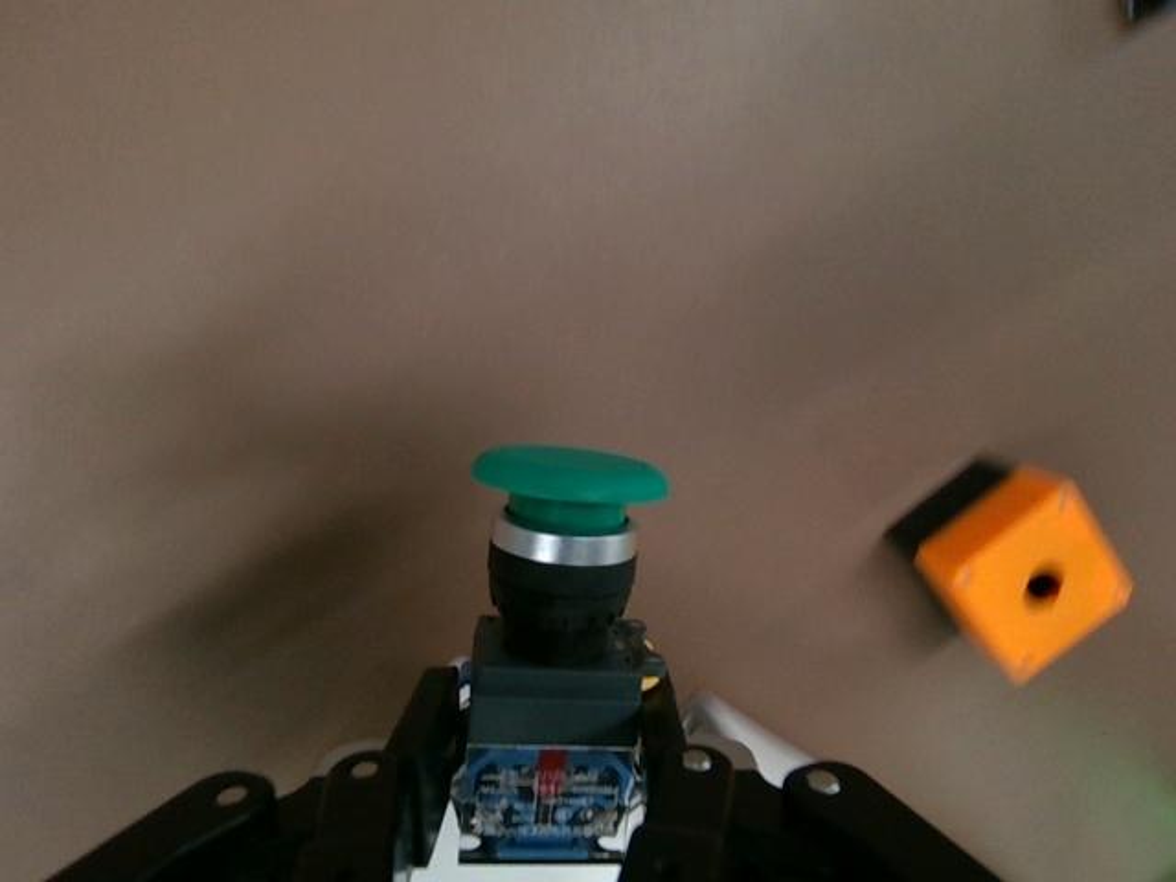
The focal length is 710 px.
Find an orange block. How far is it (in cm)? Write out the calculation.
Pixel: (1026, 576)
Edges: (975, 501), (1080, 640)
Apparent span = sqrt((1080 - 975)^2 + (640 - 501)^2) = 174 px
Actual span: about 8.8 cm
Distance = focal length * actual span / apparent span = 710 * 8.8 / 174 = 35.9 cm
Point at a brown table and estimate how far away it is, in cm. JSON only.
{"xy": [458, 221], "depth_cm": 32.7}
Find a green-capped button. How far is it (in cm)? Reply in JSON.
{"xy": [561, 607], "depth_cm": 12.7}
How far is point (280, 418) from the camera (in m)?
0.336
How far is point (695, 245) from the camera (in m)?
0.346
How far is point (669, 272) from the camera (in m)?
0.347
